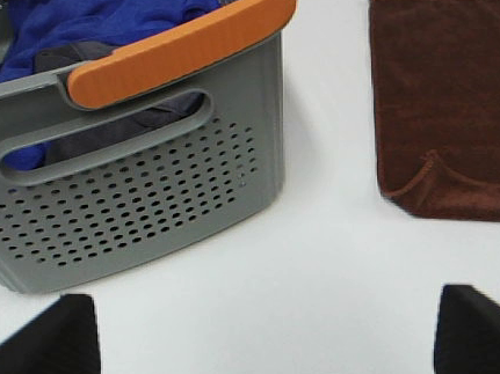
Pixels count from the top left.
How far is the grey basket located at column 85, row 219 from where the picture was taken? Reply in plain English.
Somewhere near 361 mm.
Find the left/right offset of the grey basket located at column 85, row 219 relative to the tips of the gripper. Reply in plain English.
Around 108 mm to the left.
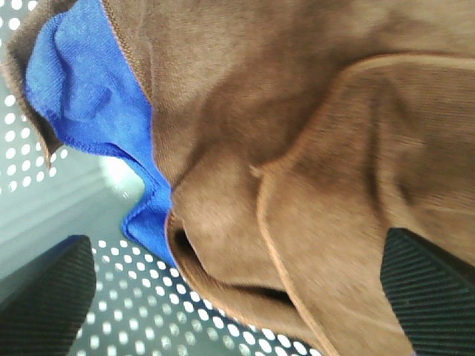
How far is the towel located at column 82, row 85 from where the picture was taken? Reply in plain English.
Somewhere near 213 mm.
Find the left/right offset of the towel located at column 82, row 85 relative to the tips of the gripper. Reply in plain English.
Around 87 mm to the left.
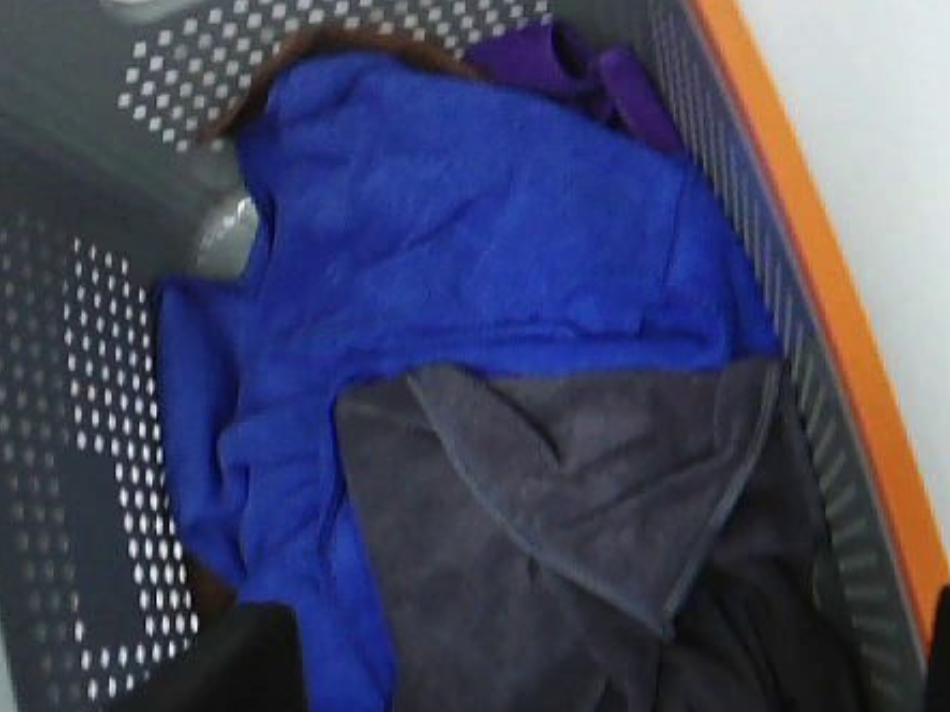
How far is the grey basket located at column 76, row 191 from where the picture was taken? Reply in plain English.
Somewhere near 426 mm.
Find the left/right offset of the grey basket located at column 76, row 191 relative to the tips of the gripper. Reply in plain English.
Around 207 mm to the left.
